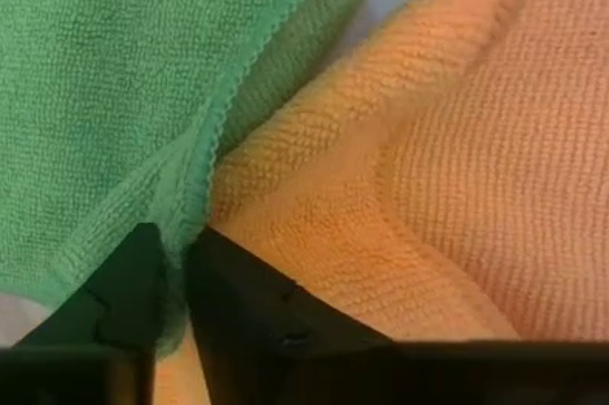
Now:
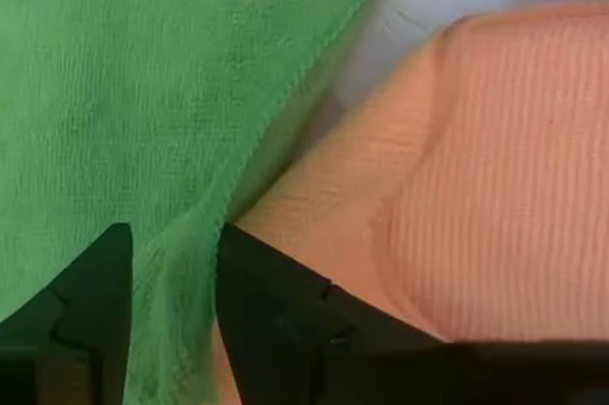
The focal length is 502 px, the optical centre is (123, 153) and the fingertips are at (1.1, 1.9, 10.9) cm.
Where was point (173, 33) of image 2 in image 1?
out of view
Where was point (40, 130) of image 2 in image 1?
[42, 41]
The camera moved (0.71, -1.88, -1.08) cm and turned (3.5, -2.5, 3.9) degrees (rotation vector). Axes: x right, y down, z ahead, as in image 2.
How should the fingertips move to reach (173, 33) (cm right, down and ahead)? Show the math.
In image 1: out of view, so can't triangulate
Depth ≈ 15.2 cm
Right of the camera = (x - centre x) × depth / focal length = (173 - 123) × 15.2 / 502 = 1.5 cm
Down from the camera = (y - centre y) × depth / focal length = (33 - 153) × 15.2 / 502 = -3.6 cm
Offset = (right, down, depth) - fingertips = (1.5, -3.6, 15.2) - (1.1, 1.9, 10.9) = (0.4, -5.5, 4.3) cm
Would closing now pinch that exact spot? no
